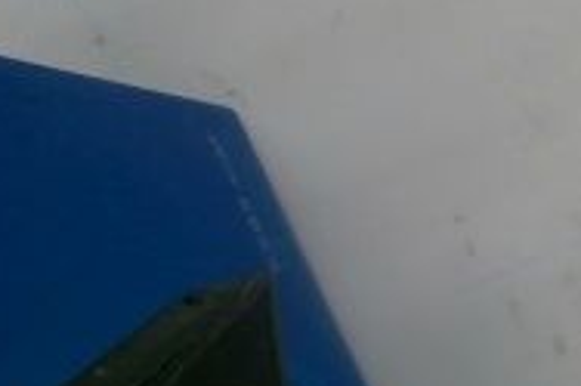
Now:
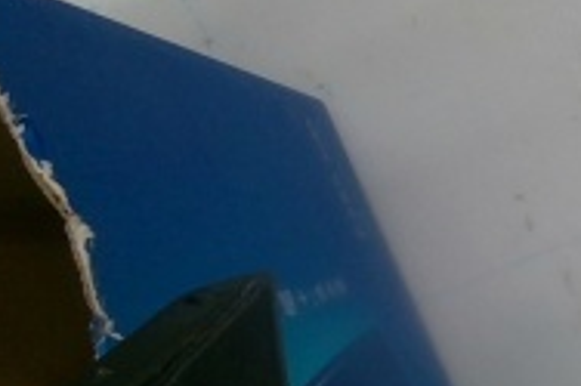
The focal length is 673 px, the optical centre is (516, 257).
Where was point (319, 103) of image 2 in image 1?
[229, 112]
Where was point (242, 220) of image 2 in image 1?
[102, 280]
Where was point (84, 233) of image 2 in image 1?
moved
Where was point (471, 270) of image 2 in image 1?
[406, 299]
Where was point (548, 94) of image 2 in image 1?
[489, 103]
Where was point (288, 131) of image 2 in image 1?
[182, 153]
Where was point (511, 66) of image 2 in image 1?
[447, 71]
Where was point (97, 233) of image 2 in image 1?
moved
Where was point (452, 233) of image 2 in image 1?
[385, 258]
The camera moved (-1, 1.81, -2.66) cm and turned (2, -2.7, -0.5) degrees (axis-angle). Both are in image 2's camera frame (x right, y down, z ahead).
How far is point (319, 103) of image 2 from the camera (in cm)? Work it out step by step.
Match in image 1: (229, 112)
Lens distortion: small
With the camera's turn undone = (229, 112) rotated by (-2, 2.7, 0.5) degrees = (269, 137)
Shift in x = 269 − 319 = -50 px
Pixels from centre = 269 − 516 = -247 px
Depth = (focal length × move right − pixels from centre × move ahead) ÷ shift = (673 × (-1) − (-247) × (-2.66)) ÷ (-50) = (-673 − 657.02) ÷ (-50) = -1330.02 ÷ (-50) = 26.6 cm
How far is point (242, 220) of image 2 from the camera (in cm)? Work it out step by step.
Match in image 1: (102, 280)
Lens distortion: small
With the camera's turn undone = (102, 280) rotated by (-2, 2.7, 0.5) degrees = (144, 299)
Shift in x = 144 − 242 = -98 px
Pixels from centre = 144 − 516 = -372 px
Depth = (focal length × move right − pixels from centre × move ahead) ÷ shift = (673 × (-1) − (-372) × (-2.66)) ÷ (-98) = (-673 − 989.52) ÷ (-98) = -1662.52 ÷ (-98) = 17.0 cm
